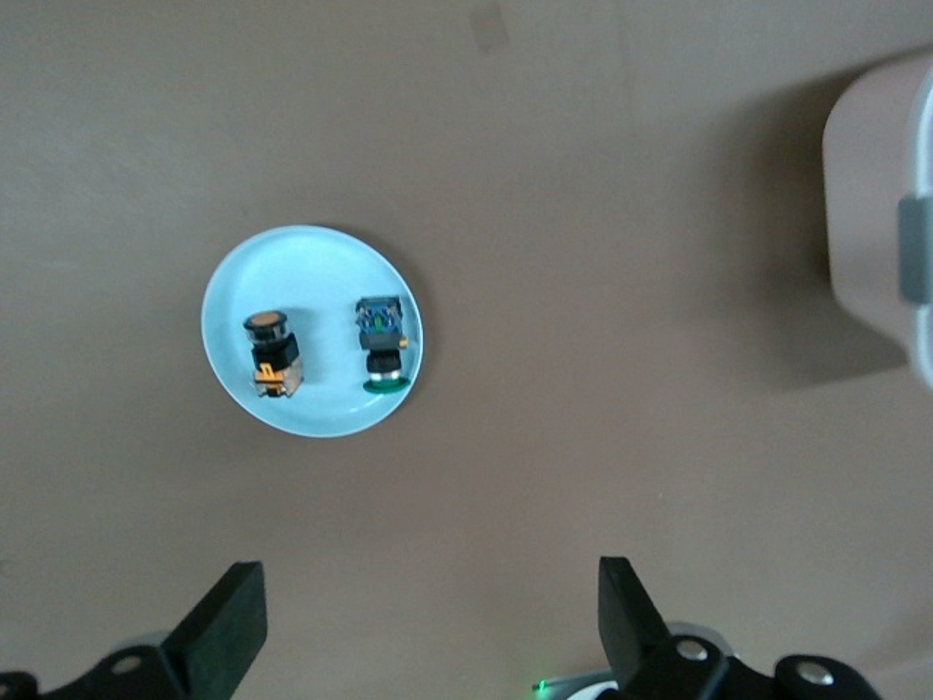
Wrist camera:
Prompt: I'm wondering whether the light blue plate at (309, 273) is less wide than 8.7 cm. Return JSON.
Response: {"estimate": false}

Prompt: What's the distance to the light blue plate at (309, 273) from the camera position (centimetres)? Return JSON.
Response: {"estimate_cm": 47.1}

